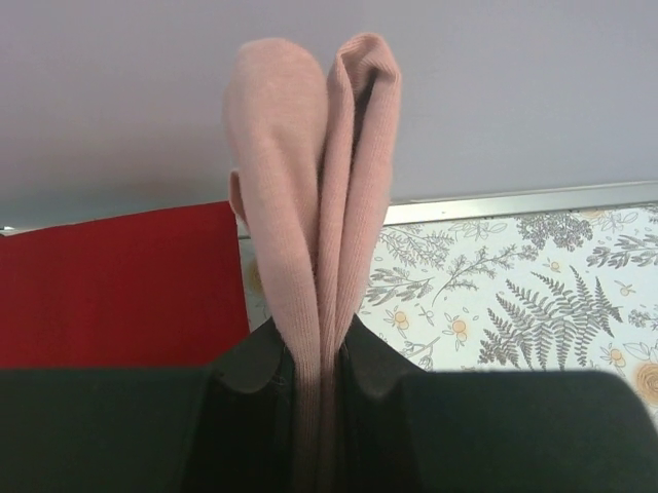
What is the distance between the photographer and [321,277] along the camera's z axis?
0.328 ft

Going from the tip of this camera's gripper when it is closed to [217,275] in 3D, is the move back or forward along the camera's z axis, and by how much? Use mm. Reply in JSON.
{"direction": "forward", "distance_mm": 175}

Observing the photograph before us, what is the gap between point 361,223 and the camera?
10.6 cm

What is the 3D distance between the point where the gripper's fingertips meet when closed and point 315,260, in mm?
48

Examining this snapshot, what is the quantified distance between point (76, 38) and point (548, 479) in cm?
24.1

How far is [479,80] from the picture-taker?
0.812 ft

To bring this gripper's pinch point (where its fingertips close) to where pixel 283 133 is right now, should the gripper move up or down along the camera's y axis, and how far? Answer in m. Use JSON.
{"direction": "up", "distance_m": 0.048}

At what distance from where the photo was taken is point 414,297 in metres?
0.396

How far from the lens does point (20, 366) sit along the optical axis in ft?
0.974

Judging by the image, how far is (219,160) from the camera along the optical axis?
0.314 meters

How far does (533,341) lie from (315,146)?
365 mm

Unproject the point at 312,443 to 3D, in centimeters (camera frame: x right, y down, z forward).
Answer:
(-0.2, 4.3, 8.9)

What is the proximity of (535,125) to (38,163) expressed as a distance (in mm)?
376

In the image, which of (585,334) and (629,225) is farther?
(629,225)

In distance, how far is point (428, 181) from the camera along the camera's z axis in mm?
388

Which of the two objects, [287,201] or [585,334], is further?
[585,334]

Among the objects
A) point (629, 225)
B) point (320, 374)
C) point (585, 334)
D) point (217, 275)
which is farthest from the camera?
point (629, 225)

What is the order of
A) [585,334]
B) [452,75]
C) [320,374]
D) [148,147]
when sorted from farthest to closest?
[585,334]
[148,147]
[452,75]
[320,374]

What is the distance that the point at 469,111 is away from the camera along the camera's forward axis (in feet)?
0.915

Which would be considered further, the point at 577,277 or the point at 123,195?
the point at 577,277

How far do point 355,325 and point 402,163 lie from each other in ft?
0.876

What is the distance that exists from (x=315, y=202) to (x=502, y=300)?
350mm

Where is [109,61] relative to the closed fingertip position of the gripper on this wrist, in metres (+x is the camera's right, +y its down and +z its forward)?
(-0.108, -0.116, 0.058)

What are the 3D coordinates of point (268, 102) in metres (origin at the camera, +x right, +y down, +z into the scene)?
(-0.013, -0.037, 0.100)

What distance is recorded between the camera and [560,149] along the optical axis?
0.347 meters

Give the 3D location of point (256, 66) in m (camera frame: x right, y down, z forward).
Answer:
(-0.016, -0.046, 0.099)
